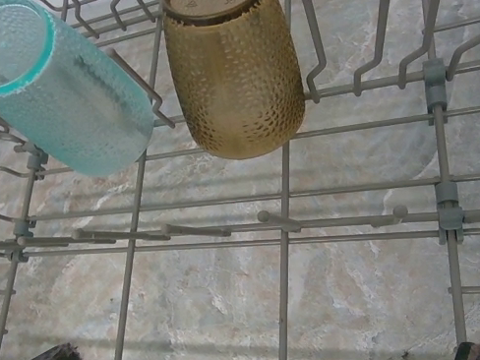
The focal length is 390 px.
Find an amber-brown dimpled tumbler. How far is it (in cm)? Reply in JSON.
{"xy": [231, 56], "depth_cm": 17.3}
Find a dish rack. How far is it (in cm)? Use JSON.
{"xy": [450, 223], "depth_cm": 18.9}
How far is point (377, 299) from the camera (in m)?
0.233
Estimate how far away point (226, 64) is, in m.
0.175
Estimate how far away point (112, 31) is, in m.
0.373
